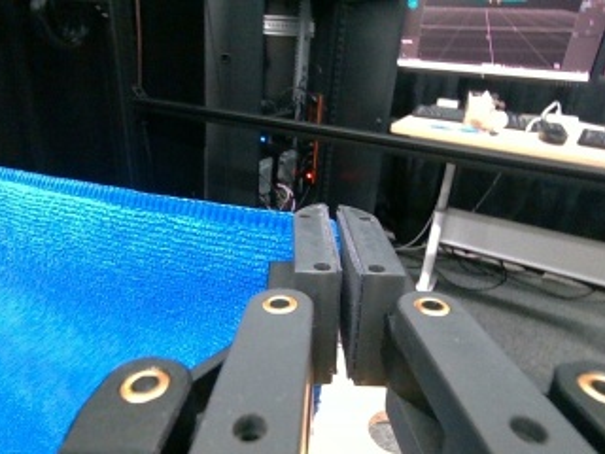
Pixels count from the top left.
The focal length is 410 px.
far object pixel (360, 337) vs pixel (95, 29):
pixel (95, 29)
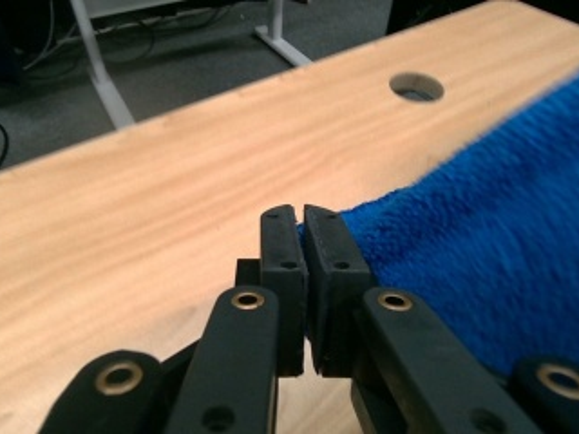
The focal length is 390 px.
far object pixel (122, 268) vs pixel (94, 123):
pixel (94, 123)
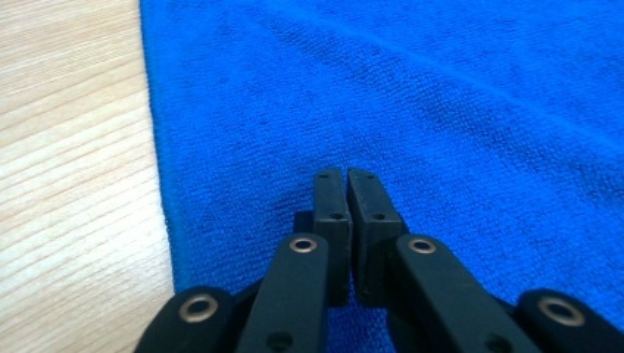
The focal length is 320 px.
far object pixel (305, 268) vs pixel (18, 146):
pixel (18, 146)
